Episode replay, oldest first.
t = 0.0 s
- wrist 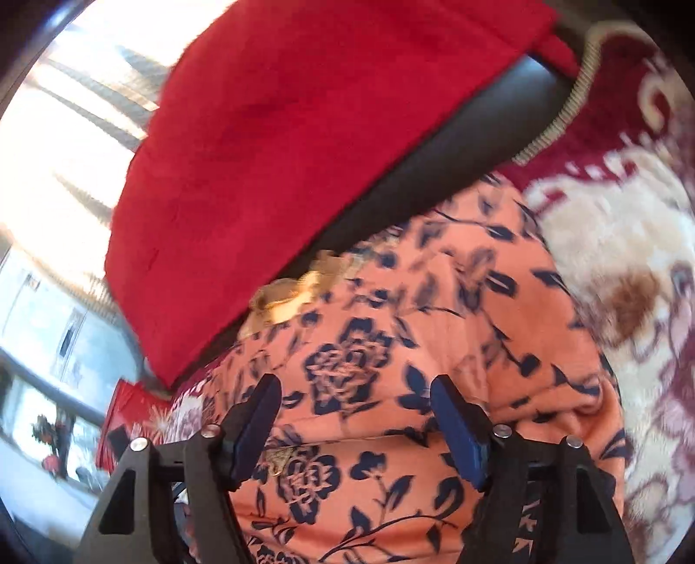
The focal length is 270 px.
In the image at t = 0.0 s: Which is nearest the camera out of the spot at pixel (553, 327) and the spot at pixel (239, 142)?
The spot at pixel (553, 327)

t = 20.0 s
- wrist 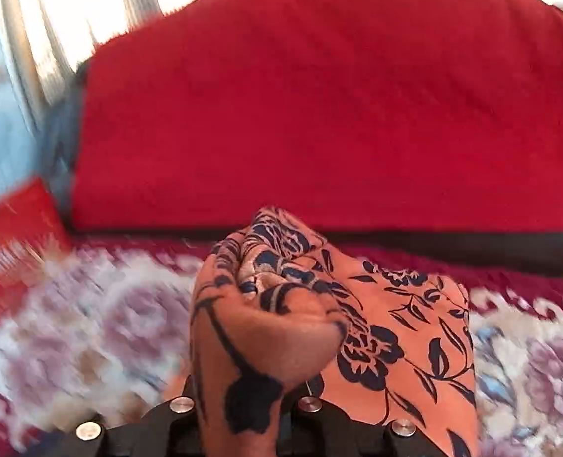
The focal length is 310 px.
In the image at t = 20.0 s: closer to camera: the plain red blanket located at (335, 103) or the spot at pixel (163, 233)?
The plain red blanket located at (335, 103)

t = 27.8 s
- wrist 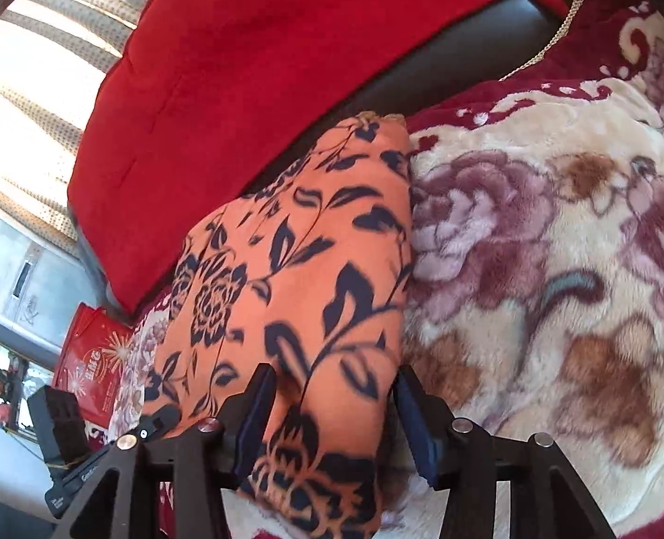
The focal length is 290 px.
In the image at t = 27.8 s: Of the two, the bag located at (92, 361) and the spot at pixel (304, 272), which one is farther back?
The bag located at (92, 361)

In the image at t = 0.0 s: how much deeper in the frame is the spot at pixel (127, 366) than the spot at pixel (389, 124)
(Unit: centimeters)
59.1 centimeters

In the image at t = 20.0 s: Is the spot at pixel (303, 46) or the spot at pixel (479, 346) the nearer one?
The spot at pixel (479, 346)

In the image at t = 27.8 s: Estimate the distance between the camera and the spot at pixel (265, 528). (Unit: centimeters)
13.5 centimeters

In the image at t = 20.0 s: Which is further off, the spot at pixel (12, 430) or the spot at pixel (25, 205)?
The spot at pixel (25, 205)

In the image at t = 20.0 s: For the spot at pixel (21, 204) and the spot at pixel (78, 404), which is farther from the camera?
The spot at pixel (21, 204)

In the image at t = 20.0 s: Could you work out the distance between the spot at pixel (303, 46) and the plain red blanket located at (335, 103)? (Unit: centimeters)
11.6 centimeters

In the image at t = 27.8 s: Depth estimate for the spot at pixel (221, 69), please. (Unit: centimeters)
35.6 centimeters

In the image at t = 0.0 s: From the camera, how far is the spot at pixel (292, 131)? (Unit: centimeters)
31.9 centimeters

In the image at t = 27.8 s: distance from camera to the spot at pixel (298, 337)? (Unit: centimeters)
11.3 centimeters

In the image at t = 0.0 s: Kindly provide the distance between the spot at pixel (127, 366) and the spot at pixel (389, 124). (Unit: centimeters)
131.2 centimeters

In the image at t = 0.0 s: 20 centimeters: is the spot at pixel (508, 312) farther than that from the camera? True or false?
False

